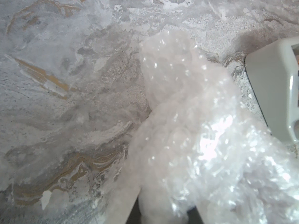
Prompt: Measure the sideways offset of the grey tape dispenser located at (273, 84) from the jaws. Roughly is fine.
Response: Right: 13 centimeters.

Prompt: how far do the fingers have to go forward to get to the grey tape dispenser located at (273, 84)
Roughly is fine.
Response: 11 centimeters.

